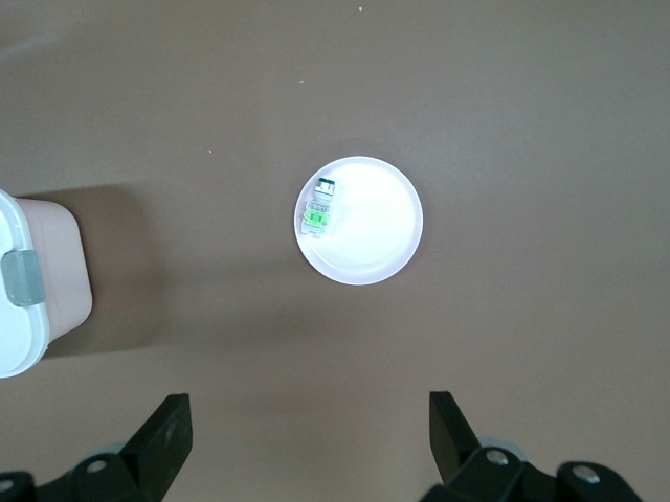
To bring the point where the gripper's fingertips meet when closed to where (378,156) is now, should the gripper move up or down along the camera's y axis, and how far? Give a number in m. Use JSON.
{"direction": "up", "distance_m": 0.200}

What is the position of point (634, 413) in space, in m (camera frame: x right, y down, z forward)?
(0.462, 0.250, 0.622)

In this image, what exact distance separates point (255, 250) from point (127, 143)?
0.816 feet

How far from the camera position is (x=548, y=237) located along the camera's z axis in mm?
595

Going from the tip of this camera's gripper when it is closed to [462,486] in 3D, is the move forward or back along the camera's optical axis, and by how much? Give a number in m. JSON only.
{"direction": "back", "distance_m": 0.074}

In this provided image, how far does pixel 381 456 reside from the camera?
0.645 m

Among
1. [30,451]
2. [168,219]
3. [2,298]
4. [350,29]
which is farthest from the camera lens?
[30,451]

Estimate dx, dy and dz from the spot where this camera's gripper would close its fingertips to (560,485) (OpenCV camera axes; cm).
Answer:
(6.5, -0.4, -6.7)

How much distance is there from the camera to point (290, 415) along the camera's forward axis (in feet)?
2.105

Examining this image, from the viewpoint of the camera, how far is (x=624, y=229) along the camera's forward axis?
0.590 metres

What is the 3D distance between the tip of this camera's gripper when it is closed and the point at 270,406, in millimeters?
520

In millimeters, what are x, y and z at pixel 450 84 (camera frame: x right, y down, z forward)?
(162, -241, 575)

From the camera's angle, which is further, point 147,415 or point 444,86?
point 147,415

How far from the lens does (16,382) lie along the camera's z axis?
0.652 metres

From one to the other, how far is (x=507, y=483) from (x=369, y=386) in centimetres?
56.0

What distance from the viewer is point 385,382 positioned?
0.630 meters

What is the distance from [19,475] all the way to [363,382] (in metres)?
0.564

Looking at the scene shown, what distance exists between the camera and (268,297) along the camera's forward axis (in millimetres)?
620

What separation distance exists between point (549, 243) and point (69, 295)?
68.9 centimetres

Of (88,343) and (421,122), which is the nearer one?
(421,122)

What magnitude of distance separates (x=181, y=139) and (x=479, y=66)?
1.457 ft

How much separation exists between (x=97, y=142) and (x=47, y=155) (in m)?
0.081

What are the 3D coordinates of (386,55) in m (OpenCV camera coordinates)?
(0.071, -0.280, 0.573)

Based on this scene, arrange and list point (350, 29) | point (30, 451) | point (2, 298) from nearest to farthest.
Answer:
point (2, 298), point (350, 29), point (30, 451)

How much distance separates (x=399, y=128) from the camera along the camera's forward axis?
0.585 metres

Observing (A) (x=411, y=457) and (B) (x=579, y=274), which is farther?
(A) (x=411, y=457)

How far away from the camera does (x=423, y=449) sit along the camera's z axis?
64.1 cm
